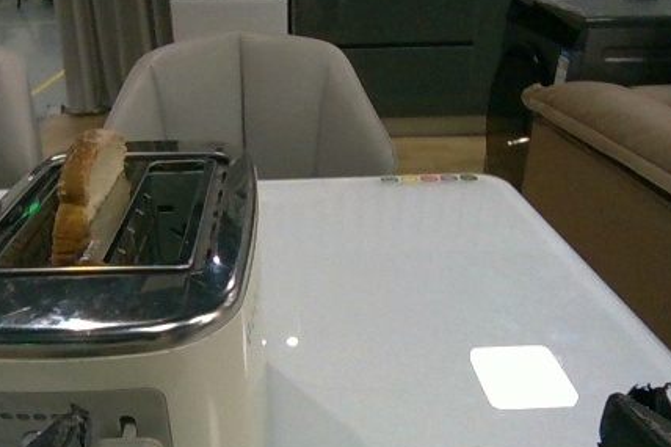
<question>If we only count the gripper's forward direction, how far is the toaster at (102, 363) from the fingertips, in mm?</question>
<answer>About 123 mm.</answer>
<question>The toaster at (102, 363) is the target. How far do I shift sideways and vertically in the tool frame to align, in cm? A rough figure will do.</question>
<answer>7 cm to the left, 9 cm down.</answer>
